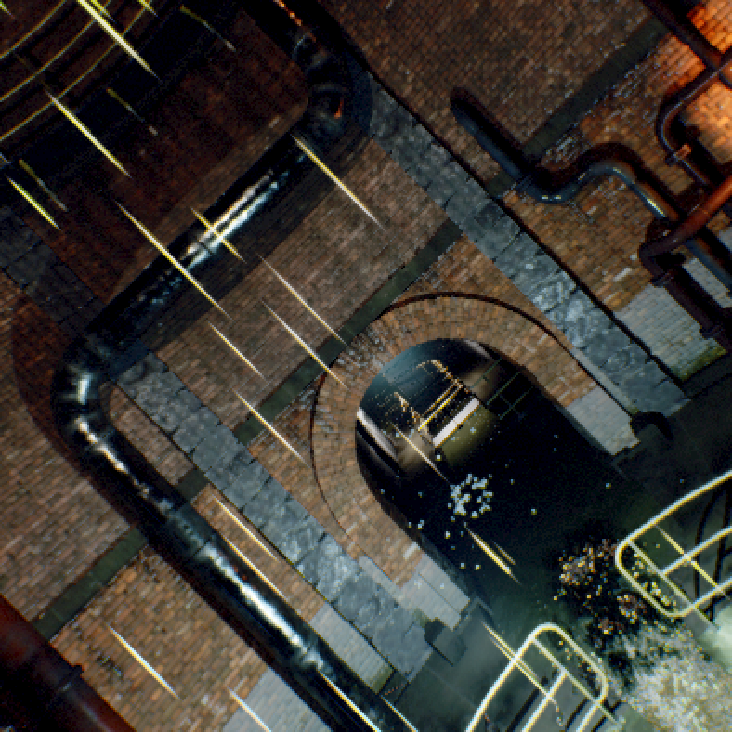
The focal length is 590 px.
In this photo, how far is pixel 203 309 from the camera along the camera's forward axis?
9598 millimetres

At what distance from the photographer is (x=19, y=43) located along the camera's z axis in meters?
8.25

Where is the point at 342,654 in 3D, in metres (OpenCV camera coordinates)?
(-0.32, 4.20, 9.31)

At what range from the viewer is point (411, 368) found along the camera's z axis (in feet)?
88.6

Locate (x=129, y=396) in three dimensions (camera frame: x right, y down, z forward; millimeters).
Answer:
(-3556, 408, 9196)

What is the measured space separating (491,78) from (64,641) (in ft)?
30.7

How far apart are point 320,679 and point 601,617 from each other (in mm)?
3826

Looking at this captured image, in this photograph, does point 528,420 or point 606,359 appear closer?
point 606,359

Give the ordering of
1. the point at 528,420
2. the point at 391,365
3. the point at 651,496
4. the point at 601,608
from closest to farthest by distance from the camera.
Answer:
the point at 601,608, the point at 651,496, the point at 528,420, the point at 391,365

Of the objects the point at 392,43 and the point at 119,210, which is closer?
the point at 392,43

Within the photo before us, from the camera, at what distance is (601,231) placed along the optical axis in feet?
27.9

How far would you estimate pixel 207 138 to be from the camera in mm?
9468

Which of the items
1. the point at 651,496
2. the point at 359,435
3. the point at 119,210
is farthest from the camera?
the point at 359,435

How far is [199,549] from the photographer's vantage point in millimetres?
8418

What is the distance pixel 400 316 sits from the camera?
375 inches

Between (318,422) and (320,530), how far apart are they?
5.28ft

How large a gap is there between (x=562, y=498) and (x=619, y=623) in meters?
3.67

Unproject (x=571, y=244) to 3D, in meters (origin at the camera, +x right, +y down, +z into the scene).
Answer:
(3.12, -1.87, 8.74)

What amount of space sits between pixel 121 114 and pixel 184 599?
738 centimetres

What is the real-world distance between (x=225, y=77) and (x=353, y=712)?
957 cm

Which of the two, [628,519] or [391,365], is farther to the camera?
[391,365]

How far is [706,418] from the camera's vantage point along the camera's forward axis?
8571mm

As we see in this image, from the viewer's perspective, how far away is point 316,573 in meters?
9.26
